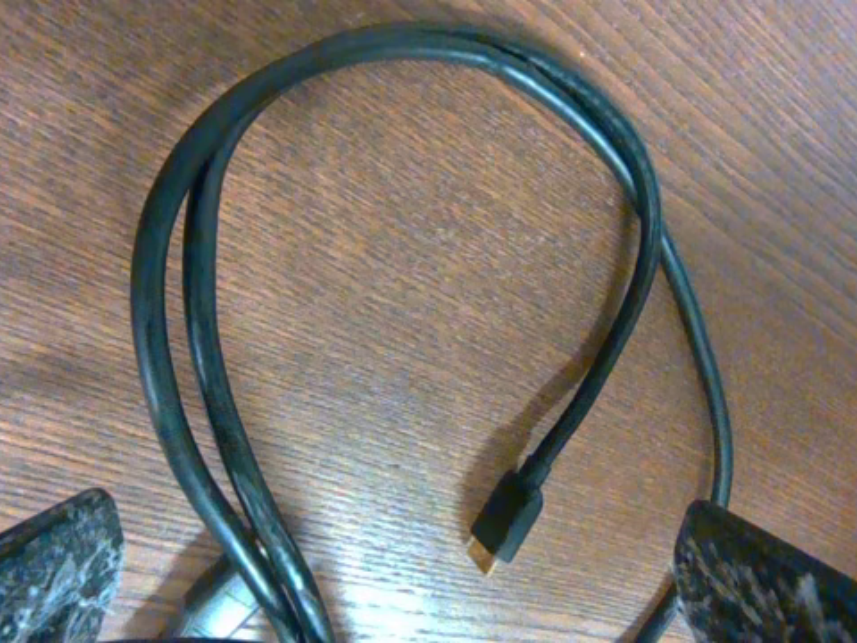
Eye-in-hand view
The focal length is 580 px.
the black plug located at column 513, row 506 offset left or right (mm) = 30 to the right
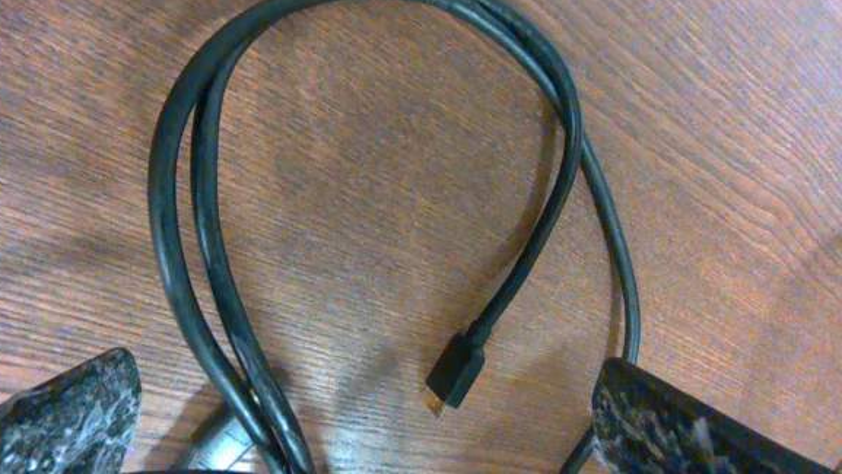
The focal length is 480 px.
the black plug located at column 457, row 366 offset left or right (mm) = 29 to the right
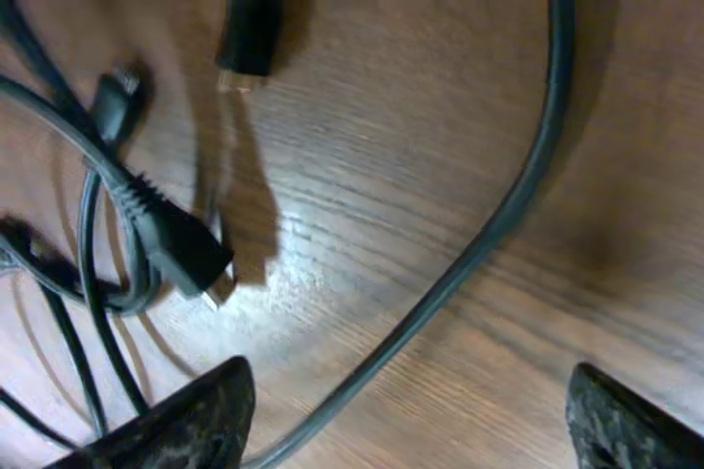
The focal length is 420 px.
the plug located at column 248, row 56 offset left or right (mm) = 49 to the left
